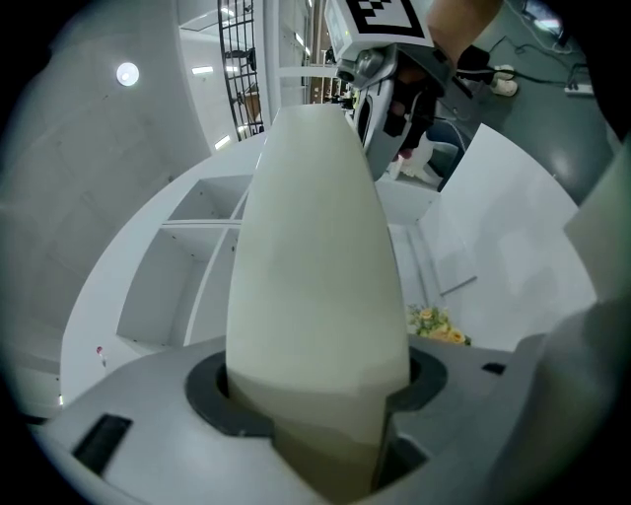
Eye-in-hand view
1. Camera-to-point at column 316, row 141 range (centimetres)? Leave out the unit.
9.4
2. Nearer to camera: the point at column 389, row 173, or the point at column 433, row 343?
point at column 433, row 343
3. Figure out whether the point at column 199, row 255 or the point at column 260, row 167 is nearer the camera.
point at column 260, row 167
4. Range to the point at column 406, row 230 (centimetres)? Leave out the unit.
76.8
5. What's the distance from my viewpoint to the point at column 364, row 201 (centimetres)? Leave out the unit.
7.1
